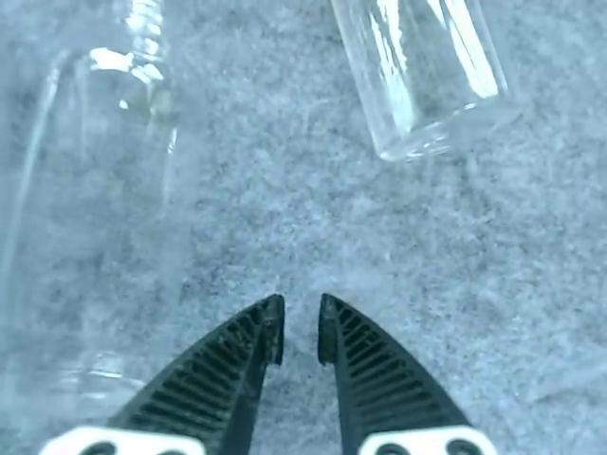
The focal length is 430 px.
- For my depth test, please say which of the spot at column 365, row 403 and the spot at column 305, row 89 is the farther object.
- The spot at column 305, row 89.
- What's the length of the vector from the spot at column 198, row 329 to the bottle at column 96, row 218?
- ~1.8 inches.
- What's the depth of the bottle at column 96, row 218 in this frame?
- ~5.2 inches.
